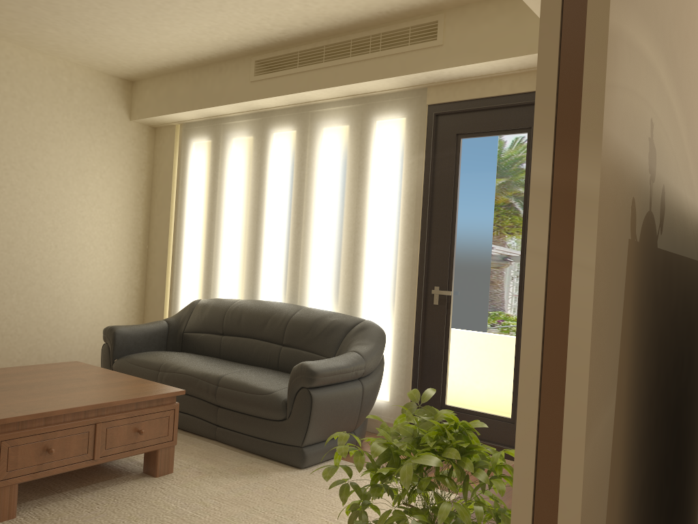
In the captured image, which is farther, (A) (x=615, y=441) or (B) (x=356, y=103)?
(B) (x=356, y=103)

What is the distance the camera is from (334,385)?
3840mm

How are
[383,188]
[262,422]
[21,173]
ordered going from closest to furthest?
[262,422] < [383,188] < [21,173]

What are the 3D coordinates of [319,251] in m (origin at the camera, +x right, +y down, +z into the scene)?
(-0.24, -0.09, 4.97)

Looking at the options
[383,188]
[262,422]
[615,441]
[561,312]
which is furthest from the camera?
[383,188]

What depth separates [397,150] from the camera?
15.0 feet

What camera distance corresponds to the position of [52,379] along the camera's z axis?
356 cm

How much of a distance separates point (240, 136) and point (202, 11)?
144 centimetres

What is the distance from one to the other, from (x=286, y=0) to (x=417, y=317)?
93.3 inches

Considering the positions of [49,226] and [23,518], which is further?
[49,226]

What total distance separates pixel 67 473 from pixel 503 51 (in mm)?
3580

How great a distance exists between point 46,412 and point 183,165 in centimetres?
364

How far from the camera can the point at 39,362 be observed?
555cm

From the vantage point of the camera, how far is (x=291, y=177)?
204 inches

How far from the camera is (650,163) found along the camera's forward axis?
123cm

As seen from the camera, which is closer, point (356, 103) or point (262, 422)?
point (262, 422)

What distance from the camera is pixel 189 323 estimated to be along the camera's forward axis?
5.29 metres

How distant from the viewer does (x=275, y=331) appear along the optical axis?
465cm

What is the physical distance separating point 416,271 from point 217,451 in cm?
184

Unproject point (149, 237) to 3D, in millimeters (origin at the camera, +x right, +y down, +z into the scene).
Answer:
(-2110, -256, 6398)

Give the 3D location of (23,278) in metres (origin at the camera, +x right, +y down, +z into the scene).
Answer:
(-2.91, 0.14, 5.41)

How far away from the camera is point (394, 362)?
4.49 m

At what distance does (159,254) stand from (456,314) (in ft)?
11.2
